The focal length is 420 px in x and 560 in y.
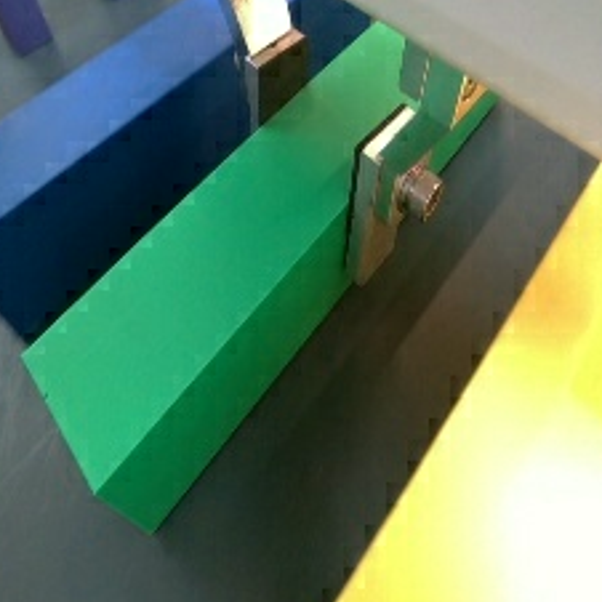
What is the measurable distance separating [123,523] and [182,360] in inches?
2.03

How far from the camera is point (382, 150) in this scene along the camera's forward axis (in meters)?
0.105

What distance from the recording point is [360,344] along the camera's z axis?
5.67 inches

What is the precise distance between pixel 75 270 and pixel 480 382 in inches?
5.58

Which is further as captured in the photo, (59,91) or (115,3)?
(115,3)

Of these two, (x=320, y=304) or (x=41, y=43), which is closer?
(x=320, y=304)

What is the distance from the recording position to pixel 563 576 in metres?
0.065

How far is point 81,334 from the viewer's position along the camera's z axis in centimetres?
10.1

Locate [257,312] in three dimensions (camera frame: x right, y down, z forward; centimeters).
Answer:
(-1.1, 0.2, 10.4)

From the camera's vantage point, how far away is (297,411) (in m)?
0.135

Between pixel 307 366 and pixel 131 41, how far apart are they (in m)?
0.121

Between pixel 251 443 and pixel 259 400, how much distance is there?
0.43 inches

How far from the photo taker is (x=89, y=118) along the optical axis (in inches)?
5.70

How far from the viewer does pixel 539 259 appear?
157 millimetres

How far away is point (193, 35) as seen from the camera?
0.539 feet

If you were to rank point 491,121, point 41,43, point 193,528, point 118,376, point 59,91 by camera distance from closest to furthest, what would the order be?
point 118,376, point 193,528, point 59,91, point 491,121, point 41,43

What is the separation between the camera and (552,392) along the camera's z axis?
78 mm

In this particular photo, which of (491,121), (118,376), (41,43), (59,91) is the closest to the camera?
(118,376)

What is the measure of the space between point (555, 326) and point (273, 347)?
2.71 inches

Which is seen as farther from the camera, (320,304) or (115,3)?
(115,3)

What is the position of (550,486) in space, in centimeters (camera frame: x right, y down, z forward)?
(4.2, 2.3, 7.1)

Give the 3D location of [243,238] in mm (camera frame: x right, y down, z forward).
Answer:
(-15, -12, 109)

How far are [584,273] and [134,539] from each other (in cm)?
12.6
